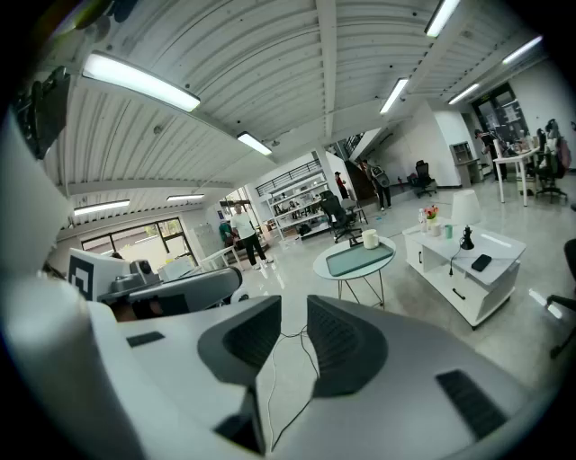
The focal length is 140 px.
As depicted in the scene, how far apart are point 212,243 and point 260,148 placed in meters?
4.211

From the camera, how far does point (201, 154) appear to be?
240.3 cm

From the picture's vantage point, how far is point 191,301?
0.093 metres

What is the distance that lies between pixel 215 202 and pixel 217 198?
0.731 ft

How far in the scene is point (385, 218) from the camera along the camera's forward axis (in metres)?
3.019

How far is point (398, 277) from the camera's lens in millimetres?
1185

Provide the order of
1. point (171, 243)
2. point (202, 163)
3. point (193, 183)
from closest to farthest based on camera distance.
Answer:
1. point (202, 163)
2. point (193, 183)
3. point (171, 243)

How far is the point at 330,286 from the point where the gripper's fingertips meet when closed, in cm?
171.6

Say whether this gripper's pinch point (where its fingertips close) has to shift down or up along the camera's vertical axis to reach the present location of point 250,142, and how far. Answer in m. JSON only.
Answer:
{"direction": "up", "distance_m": 1.705}

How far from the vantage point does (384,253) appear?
60.2cm

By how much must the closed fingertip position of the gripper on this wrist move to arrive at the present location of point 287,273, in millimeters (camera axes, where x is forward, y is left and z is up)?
(2348, 73, -766)

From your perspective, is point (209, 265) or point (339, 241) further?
point (209, 265)

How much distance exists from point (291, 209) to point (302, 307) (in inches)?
126.50

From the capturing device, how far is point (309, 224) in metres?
4.829

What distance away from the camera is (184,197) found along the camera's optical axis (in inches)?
125.34

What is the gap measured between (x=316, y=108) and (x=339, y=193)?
237.0cm

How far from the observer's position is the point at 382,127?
3.395 metres

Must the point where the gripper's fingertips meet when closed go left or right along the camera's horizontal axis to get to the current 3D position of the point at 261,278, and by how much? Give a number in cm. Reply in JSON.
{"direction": "left", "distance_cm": 61.7}

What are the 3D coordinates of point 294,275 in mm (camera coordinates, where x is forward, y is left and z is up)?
(2283, -50, -795)

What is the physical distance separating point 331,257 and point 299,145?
13.978 feet

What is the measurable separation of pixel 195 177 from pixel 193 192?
85.5 cm

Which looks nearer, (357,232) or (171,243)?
(357,232)

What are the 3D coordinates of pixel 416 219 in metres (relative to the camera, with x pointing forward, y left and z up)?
(2.155, -2.485, 0.200)

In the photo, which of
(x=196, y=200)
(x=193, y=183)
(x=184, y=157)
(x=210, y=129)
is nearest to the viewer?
(x=210, y=129)

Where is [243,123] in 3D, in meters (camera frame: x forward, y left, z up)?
(2.089, 0.907, 1.995)

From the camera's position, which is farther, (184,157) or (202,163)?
(202,163)

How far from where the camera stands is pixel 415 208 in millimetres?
2695
